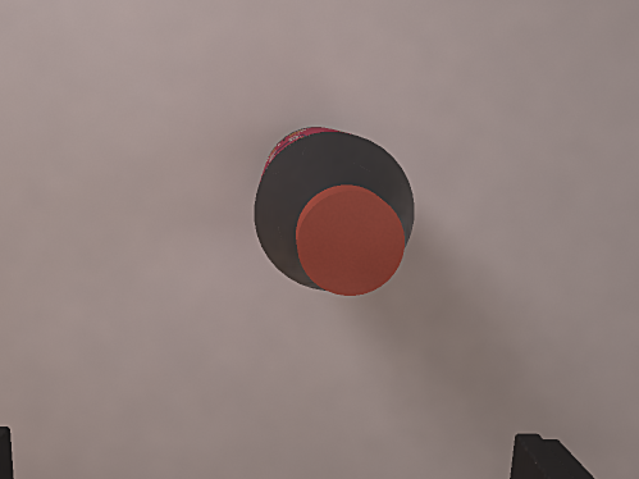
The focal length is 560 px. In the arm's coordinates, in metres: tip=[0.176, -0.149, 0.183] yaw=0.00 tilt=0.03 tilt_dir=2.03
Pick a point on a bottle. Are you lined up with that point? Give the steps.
Bottle: pixel (339, 218)
Spot straight below the gripper: (275, 243)
Gap right in the picture ≈ 0.018 m
Gap up in the picture ≈ 0.044 m
Picture right, in the arm's axes = (cos(yaw), sin(yaw)) = (cos(0.00), sin(0.00)) = (1.000, 0.000)
Picture up, in the arm's axes = (-sin(yaw), cos(yaw)) = (0.000, 1.000)
Move = gap right × picture right + gap up × picture up = 0.018 × (1.000, 0.000) + 0.044 × (0.000, 1.000) = (0.018, 0.044) m
Target = tip + move = (0.176, -0.149) + (0.018, 0.044) = (0.194, -0.105) m
Length of the move = √(0.018² + 0.044²) = 0.048 m
Lined up (within 0.02 m)? 0.048 ≥ 0.02, so no
